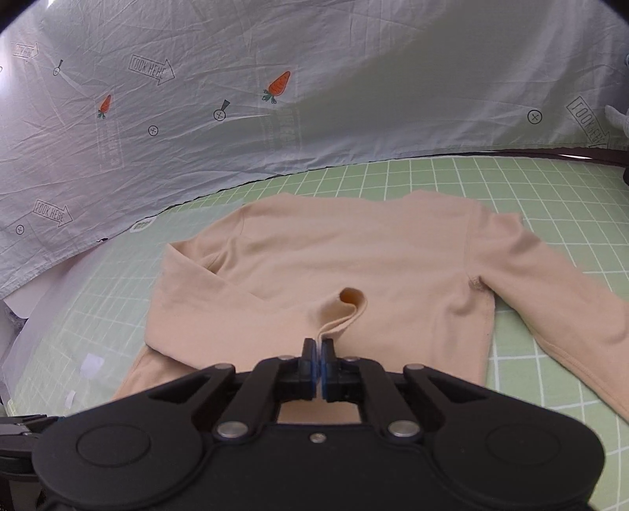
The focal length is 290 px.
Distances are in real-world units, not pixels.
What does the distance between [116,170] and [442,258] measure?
75.6 centimetres

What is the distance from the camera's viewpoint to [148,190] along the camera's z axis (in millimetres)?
623

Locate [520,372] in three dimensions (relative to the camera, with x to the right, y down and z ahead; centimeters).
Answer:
(15.5, 7.8, 18.1)

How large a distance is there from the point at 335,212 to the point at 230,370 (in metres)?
0.33

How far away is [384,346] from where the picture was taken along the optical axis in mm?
231

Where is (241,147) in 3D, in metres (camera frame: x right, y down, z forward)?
(-0.167, -0.258, 0.556)

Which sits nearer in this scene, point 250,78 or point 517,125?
point 517,125

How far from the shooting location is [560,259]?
232 millimetres

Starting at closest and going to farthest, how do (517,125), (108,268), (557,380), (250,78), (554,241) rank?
(557,380) → (554,241) → (517,125) → (250,78) → (108,268)

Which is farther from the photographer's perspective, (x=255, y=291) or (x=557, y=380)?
(x=255, y=291)

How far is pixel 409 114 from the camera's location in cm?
43.6

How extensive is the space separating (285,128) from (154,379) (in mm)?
470

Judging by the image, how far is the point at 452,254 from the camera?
0.28 meters

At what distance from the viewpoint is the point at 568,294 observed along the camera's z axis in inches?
8.18

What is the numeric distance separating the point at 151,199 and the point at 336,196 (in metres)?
0.50

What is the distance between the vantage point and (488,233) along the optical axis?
285 mm

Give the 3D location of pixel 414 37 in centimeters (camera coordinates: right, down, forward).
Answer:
(13.9, -35.1, 31.8)

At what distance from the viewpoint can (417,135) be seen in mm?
457

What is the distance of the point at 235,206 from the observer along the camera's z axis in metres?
0.50

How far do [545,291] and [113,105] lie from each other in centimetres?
87.3

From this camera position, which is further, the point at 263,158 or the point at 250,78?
the point at 263,158

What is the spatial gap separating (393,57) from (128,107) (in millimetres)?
582

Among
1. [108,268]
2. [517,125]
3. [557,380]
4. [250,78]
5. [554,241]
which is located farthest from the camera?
[108,268]
